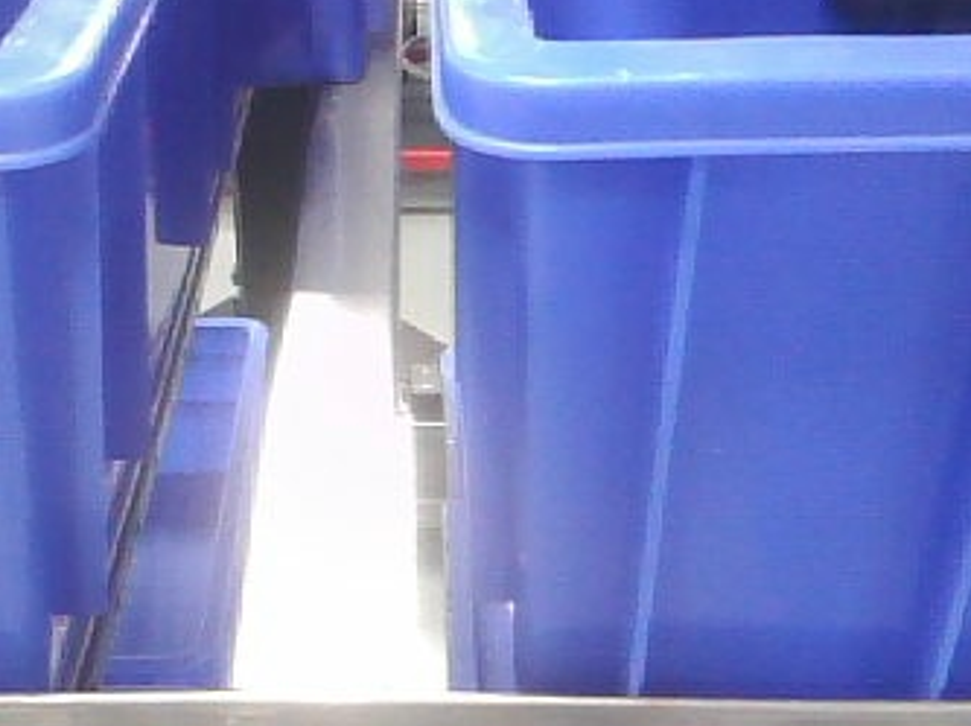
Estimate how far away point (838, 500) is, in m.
0.304
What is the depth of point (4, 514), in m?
0.310
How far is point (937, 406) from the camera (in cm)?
29.2
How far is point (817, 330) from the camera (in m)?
0.281
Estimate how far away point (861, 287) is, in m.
0.277
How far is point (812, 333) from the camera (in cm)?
28.1
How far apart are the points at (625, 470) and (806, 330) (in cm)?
4.6
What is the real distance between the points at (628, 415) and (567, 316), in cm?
2.7
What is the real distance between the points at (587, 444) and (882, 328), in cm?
6.2
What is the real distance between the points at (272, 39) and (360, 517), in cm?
31.1
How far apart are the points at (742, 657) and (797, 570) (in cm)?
2.7
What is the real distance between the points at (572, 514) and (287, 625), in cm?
8.4
